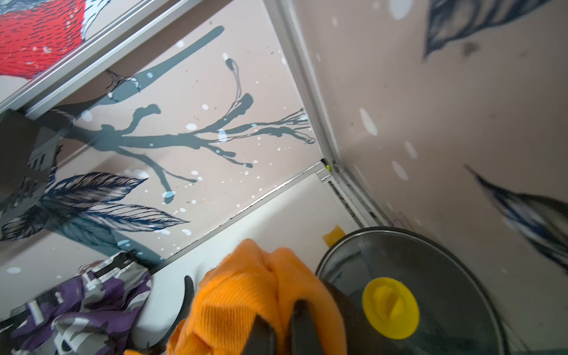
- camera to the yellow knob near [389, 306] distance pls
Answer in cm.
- about 19 centimetres
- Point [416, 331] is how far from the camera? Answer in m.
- about 0.18 metres
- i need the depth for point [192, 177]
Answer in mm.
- about 493 millimetres
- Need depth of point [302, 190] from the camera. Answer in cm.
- about 52 centimetres
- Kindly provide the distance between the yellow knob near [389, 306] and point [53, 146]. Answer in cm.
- about 50 centimetres
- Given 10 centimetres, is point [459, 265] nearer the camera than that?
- no
